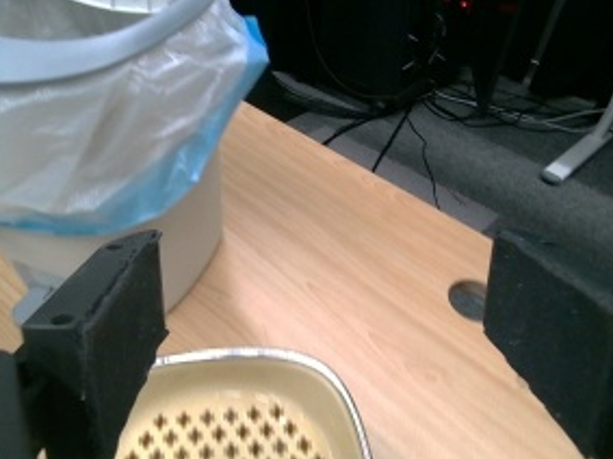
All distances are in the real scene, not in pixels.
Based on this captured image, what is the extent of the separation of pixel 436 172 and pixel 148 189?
4.813ft

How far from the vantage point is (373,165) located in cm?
164.6

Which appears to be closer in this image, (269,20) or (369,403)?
(369,403)

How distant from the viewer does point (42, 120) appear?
0.230m

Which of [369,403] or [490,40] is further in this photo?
[490,40]

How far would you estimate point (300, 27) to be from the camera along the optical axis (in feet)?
6.072

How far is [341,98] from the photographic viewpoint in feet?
6.348

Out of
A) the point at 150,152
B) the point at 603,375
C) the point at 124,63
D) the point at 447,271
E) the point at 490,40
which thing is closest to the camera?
the point at 603,375

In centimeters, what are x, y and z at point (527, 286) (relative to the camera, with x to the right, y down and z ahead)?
(4.0, 1.0, 8.8)

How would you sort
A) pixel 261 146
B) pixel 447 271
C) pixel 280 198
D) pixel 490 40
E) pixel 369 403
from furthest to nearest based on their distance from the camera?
pixel 490 40
pixel 261 146
pixel 280 198
pixel 447 271
pixel 369 403

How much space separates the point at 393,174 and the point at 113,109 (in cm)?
143.7

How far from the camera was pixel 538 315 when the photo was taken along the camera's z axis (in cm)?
8.5

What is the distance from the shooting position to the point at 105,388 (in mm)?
69

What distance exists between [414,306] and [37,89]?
0.346 m

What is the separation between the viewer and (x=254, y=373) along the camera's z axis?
0.821ft

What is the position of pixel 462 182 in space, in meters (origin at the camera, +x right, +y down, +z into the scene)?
(0.522, -0.157, 1.604)

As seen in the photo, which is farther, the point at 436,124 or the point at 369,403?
the point at 436,124

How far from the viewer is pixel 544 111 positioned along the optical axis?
6.303 feet

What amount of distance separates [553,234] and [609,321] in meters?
1.544

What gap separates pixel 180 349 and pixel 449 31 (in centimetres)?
193.6

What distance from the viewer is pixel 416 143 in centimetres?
175.2

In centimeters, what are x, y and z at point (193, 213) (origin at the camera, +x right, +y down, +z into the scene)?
(-9.4, -1.4, 38.7)

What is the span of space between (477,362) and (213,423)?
0.246 m
